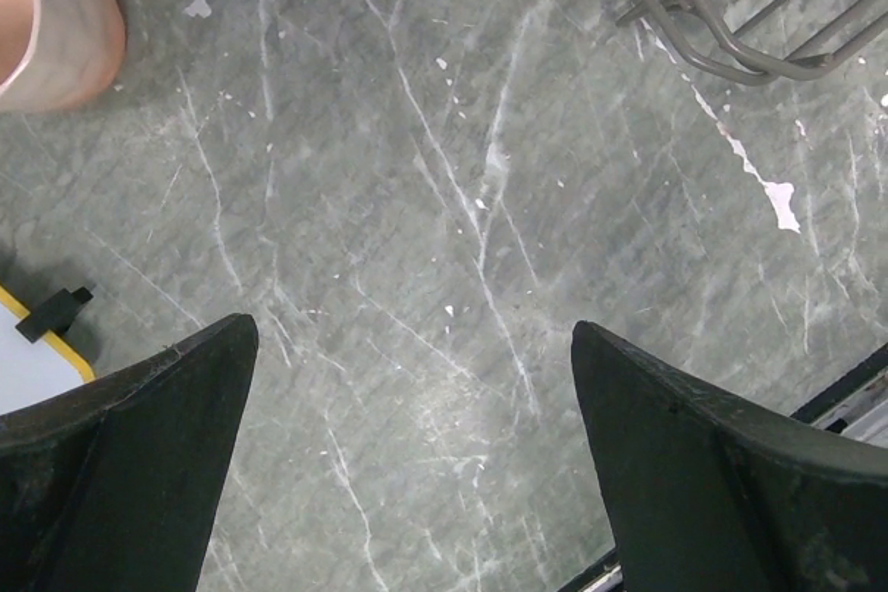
Operator: How far forward of the tool tip is the pale pink cup near x=52, y=18, along the tool axis? Use metres. Format: JSON
Robot: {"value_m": 0.144}
Operator: If the gripper were to line up with the pale pink cup near x=52, y=18, would it shift left or right? Format: JSON
Robot: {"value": "left"}
